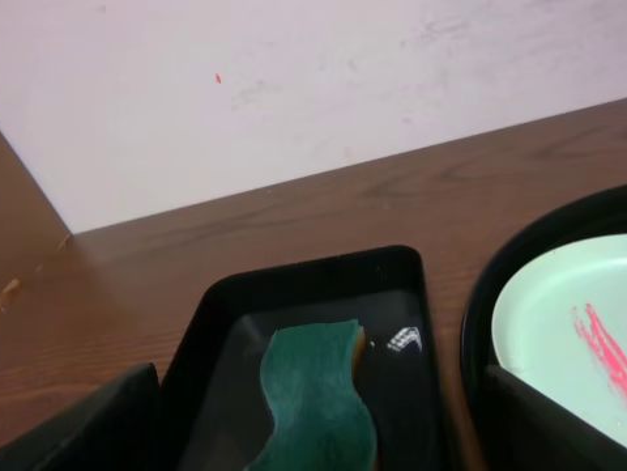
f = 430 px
- Find the depth of the spot at [63, 406]. Give it in inches.
- Its depth is about 14.3 in.
- Find the depth of the spot at [106, 335]. Give it in inches.
- Its depth is about 17.1 in.
- Find the depth of the spot at [557, 155]. Give it in inches.
- Its depth is about 18.2 in.
- Find the depth of the spot at [273, 441]. Give it in inches.
- Its depth is about 9.5 in.
- Find the depth of the spot at [533, 109]. Give it in inches.
- Its depth is about 21.6 in.
